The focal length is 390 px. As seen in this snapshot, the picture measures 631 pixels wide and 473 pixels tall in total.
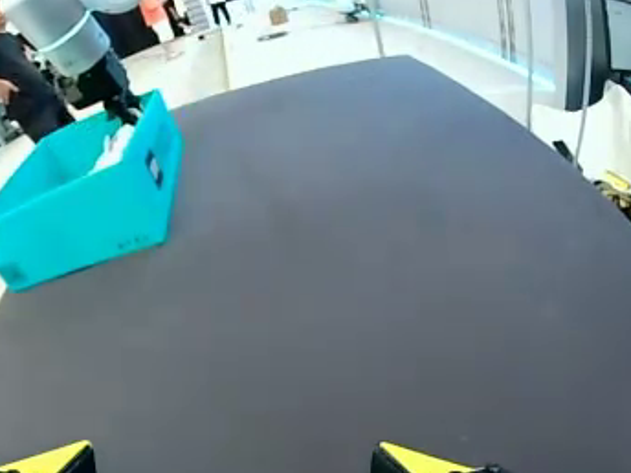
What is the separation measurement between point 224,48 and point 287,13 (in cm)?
171.2

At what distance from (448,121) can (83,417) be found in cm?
71.6

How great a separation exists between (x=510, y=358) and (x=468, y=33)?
458.0 centimetres

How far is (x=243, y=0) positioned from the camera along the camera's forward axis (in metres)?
6.508

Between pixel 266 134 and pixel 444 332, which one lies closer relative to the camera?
pixel 444 332

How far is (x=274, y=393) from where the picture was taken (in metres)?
0.316

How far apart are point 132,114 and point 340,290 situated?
489 millimetres

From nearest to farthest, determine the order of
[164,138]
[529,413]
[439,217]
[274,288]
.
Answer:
[529,413] < [274,288] < [439,217] < [164,138]

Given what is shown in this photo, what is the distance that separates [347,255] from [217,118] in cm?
58.7

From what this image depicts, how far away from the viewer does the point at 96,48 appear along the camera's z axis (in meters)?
0.490

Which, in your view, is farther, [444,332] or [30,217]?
[30,217]

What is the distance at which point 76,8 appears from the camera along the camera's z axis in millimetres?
418

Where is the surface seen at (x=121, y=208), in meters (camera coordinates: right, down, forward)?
(-0.252, -0.045, 0.469)

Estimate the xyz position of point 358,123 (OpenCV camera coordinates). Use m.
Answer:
(0.085, -0.210, 0.702)

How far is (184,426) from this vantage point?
0.977ft

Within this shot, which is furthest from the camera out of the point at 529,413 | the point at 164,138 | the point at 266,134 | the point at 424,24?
the point at 424,24

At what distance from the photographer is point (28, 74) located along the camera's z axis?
1.758m

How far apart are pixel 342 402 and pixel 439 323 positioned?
0.120m

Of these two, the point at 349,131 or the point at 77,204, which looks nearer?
the point at 77,204

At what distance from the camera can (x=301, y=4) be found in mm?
6963

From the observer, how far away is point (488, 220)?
45.0 cm

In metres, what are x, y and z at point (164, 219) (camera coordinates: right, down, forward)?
(-0.217, -0.029, 0.535)

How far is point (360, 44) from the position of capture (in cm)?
431.5
